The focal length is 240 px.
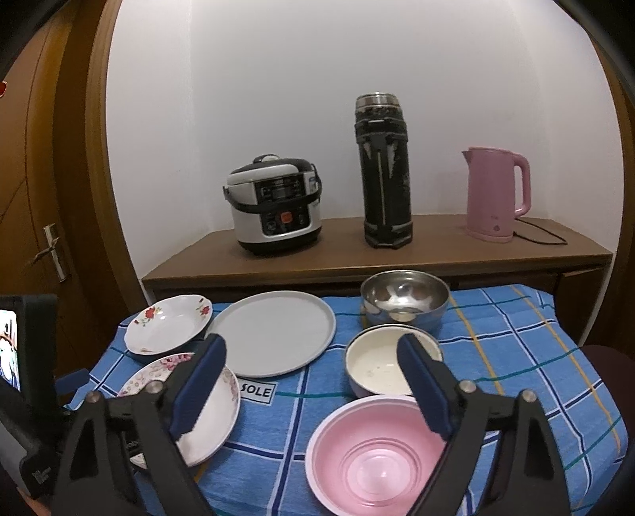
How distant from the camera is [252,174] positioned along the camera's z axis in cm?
45.0

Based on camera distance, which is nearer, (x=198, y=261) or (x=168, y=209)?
(x=198, y=261)

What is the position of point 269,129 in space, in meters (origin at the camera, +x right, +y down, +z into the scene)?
(-0.132, -0.470, 0.697)

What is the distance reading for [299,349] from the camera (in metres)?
0.32

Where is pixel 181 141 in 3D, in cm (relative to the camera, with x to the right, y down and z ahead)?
(-42.6, -43.2, 64.2)

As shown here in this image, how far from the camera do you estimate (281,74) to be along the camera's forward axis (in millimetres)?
608

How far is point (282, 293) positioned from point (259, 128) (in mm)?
590

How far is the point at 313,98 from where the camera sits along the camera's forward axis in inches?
25.12

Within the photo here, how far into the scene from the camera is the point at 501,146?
1.913ft

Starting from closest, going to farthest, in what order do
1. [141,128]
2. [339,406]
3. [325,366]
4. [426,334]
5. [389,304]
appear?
[339,406] < [426,334] < [325,366] < [389,304] < [141,128]

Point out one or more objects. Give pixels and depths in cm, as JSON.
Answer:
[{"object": "pink plastic bowl", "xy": [377, 457], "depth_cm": 16.4}, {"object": "shiny steel bowl", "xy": [405, 302], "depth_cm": 34.0}]

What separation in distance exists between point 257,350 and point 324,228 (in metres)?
0.46

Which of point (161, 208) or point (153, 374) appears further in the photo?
point (161, 208)

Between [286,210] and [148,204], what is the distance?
39.4 centimetres

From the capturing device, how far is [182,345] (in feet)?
1.02

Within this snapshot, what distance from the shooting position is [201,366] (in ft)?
0.28

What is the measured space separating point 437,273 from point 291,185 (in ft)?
1.09

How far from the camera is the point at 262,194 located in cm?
46.5
